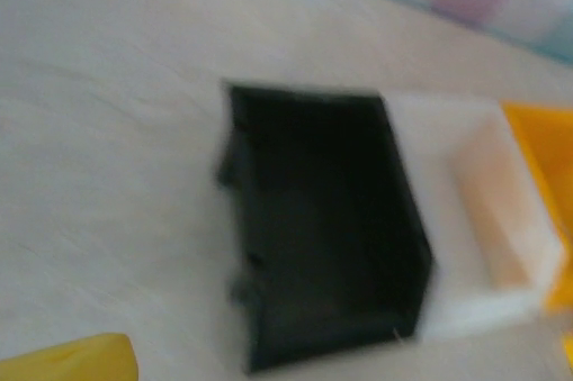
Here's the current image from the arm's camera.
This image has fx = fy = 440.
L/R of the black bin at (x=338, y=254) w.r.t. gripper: Left.
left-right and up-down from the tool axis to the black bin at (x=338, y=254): 1.1 cm left, 12.7 cm down.
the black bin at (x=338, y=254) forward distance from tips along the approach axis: 22.2 cm.
